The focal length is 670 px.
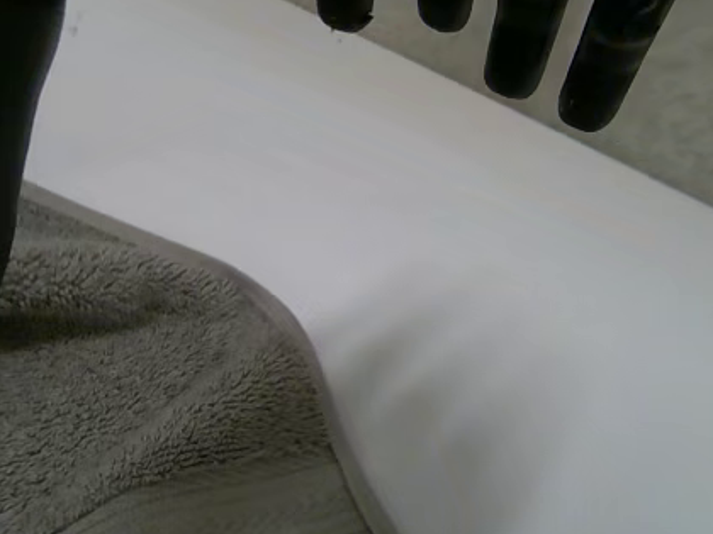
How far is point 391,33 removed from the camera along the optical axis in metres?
0.68

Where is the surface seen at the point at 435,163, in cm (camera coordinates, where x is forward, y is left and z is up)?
(47.9, -5.6, 7.4)

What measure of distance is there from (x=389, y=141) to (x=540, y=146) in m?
0.15

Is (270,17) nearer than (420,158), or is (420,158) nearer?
(420,158)

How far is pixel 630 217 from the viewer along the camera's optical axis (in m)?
0.50

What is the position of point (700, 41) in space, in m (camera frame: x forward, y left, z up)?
(0.534, -0.268, 0.177)

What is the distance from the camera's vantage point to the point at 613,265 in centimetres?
43.4

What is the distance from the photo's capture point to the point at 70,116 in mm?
382

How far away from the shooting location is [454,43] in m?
0.65

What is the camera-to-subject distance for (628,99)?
57.6 cm

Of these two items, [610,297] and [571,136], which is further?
[571,136]

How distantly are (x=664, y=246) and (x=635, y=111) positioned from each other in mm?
156

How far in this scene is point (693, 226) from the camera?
522 mm

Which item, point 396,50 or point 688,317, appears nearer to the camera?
point 688,317

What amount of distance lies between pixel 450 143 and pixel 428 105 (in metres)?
0.07

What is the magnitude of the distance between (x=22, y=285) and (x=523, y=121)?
0.48m

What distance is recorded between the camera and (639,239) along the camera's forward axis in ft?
1.56
